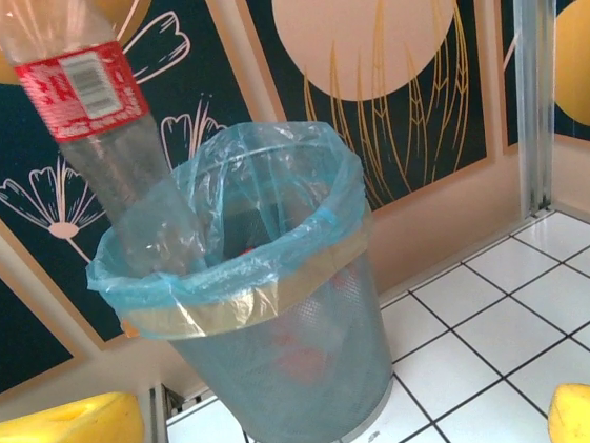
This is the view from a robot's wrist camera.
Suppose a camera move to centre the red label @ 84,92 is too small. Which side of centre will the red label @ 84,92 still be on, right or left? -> left
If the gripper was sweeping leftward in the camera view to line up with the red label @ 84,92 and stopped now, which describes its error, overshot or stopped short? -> stopped short
